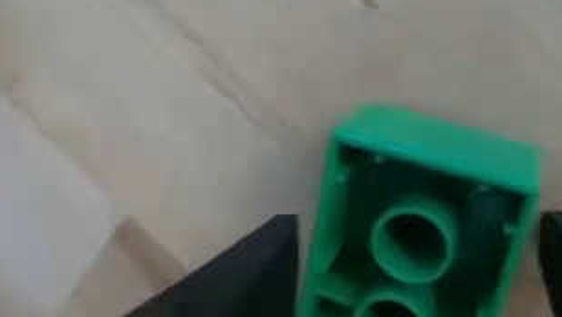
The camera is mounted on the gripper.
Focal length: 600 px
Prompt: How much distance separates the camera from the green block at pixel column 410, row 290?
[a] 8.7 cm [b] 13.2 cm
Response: [a]

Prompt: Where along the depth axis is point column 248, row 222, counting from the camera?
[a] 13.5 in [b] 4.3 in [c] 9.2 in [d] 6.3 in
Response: [b]

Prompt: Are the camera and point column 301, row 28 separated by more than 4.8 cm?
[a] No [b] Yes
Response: [b]

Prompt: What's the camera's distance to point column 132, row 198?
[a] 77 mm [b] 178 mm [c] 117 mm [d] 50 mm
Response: [c]

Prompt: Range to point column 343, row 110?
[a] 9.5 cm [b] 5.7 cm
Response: [a]

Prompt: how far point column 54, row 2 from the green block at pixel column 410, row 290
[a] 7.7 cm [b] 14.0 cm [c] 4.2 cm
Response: [a]

